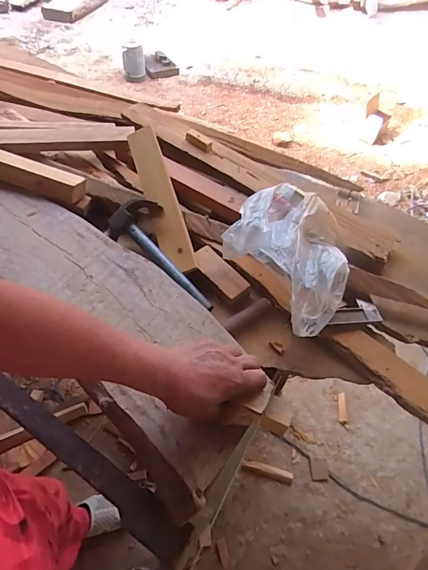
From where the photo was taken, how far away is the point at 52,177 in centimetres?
64.6

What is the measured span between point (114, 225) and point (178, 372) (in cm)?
34.8

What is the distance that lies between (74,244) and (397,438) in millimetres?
1130

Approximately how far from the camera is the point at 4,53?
109.0 cm

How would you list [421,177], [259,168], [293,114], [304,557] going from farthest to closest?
[293,114]
[421,177]
[304,557]
[259,168]

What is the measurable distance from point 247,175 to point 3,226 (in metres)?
0.437

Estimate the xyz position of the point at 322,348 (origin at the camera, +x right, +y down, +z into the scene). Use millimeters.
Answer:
(160, 93, 565)

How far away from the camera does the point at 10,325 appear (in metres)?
0.276

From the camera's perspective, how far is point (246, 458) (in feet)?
3.697

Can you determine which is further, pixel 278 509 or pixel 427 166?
pixel 427 166

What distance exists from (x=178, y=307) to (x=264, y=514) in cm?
81.7

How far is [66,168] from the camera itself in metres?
0.697

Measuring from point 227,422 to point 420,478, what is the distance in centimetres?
101.7

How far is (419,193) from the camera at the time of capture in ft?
6.650

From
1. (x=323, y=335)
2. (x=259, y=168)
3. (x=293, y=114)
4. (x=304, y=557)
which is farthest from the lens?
(x=293, y=114)

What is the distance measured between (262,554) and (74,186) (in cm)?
100.7

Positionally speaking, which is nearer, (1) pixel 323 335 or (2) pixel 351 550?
(1) pixel 323 335

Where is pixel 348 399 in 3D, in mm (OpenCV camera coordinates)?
(438, 374, 1252)

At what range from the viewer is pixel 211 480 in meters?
0.400

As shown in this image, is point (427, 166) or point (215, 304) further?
point (427, 166)

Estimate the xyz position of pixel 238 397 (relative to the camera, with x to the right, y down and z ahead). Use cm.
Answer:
(2.6, 12.1, 41.7)

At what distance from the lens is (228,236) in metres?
0.568

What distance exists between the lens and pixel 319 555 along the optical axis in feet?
3.345
